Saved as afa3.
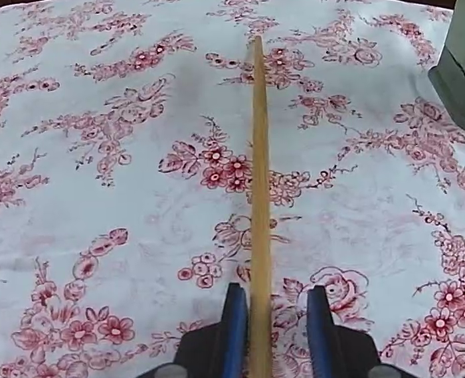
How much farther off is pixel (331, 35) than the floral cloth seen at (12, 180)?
2.8 inches
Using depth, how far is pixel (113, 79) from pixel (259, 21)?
4.2 inches
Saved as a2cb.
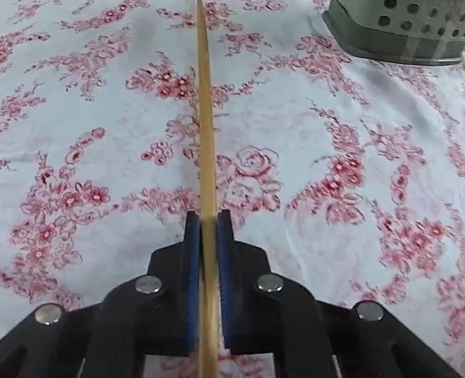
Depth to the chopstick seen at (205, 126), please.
6.0 inches
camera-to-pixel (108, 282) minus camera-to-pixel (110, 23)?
-3.5 inches
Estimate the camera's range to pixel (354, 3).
7.1 inches
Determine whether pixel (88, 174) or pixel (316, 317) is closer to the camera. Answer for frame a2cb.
Pixel (316, 317)
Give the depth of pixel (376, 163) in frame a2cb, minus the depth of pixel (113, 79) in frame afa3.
-2.4 inches
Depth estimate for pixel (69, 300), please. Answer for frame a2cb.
4.4 inches
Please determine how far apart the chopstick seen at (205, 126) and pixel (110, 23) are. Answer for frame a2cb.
5.3 inches
